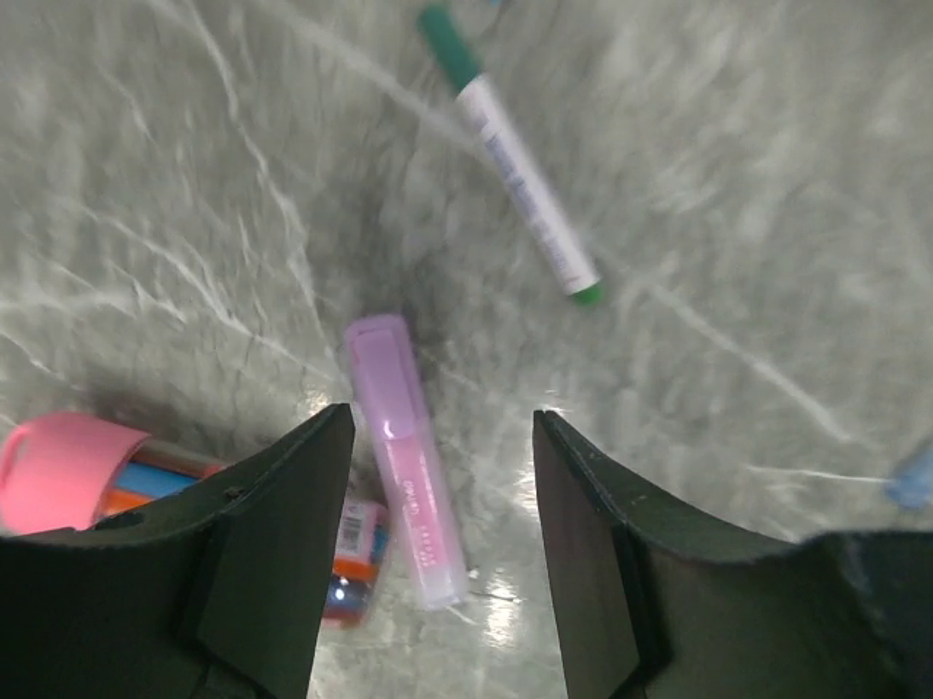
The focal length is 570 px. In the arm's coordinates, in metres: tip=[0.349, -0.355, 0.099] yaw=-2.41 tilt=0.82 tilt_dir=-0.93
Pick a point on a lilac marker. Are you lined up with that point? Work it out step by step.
Lilac marker: at (389, 396)
Where the gripper would land if lowered vertically: (432, 383)
Error right in the image: about -0.015 m
Error up in the image: about -0.002 m
Image right, in the arm's axes = (cos(yaw), sin(yaw)) = (cos(-2.41), sin(-2.41)) = (-0.744, -0.668)
Image up, in the arm's axes = (-sin(yaw), cos(yaw)) = (0.668, -0.744)
Move = error right * image right + error up * image up = -0.015 * (-0.744, -0.668) + (-0.002) * (0.668, -0.744) = (0.010, 0.012) m
New position = tip + move = (0.349, -0.355) + (0.010, 0.012) = (0.359, -0.343) m
Length of the move = sqrt(0.010^2 + 0.012^2) = 0.016 m
Lined up (within 0.02 m)? 0.016 < 0.02, so yes
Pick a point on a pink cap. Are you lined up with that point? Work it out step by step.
Pink cap: at (63, 459)
Where the gripper would land if lowered vertically: (432, 383)
Error right in the image: about -0.117 m
Error up in the image: about -0.018 m
Image right, in the arm's axes = (cos(yaw), sin(yaw)) = (cos(-2.41), sin(-2.41)) = (-0.744, -0.668)
Image up, in the arm's axes = (-sin(yaw), cos(yaw)) = (0.668, -0.744)
Move = error right * image right + error up * image up = -0.117 * (-0.744, -0.668) + (-0.018) * (0.668, -0.744) = (0.075, 0.092) m
New position = tip + move = (0.349, -0.355) + (0.075, 0.092) = (0.424, -0.263) m
Length of the move = sqrt(0.075^2 + 0.092^2) = 0.119 m
Lined up (within 0.02 m)? 0.119 >= 0.02, so no
